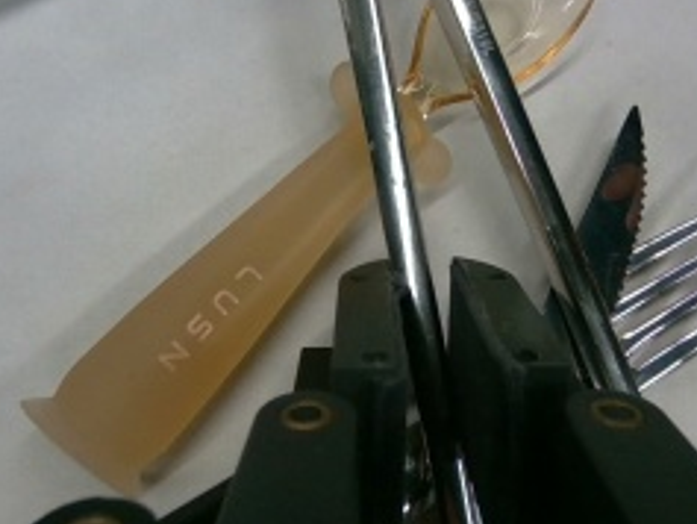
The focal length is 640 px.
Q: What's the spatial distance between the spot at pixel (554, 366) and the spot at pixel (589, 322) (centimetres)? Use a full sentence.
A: Taking depth into account, the spot at pixel (554, 366) and the spot at pixel (589, 322) are 3.3 centimetres apart.
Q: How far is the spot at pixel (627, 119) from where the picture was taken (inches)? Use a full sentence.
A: Seen from the camera, the spot at pixel (627, 119) lies at a depth of 5.2 inches.
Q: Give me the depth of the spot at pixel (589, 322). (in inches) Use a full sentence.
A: The camera sees the spot at pixel (589, 322) at a depth of 3.9 inches.
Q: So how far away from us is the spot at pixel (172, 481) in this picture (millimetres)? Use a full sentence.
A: Looking through the camera, the spot at pixel (172, 481) is about 95 millimetres away.
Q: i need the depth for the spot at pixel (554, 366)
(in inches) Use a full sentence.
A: The depth of the spot at pixel (554, 366) is 2.8 inches.
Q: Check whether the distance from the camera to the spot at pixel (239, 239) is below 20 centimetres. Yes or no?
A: yes
